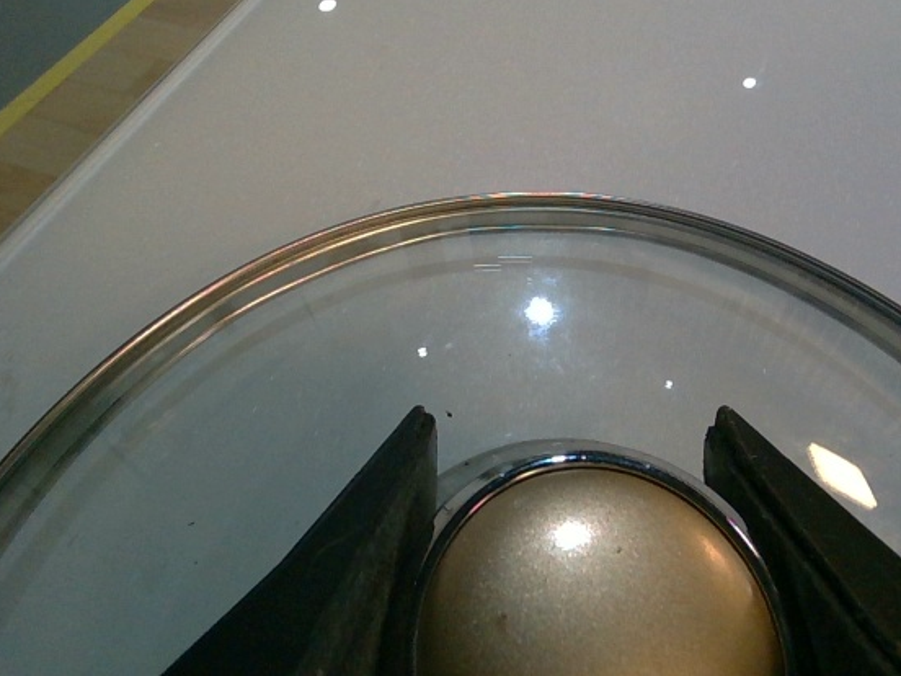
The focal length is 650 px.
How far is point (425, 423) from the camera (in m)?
0.092
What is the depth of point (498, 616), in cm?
7.1
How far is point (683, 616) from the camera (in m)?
0.070
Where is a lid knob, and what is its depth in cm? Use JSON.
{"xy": [601, 578], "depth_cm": 7.3}
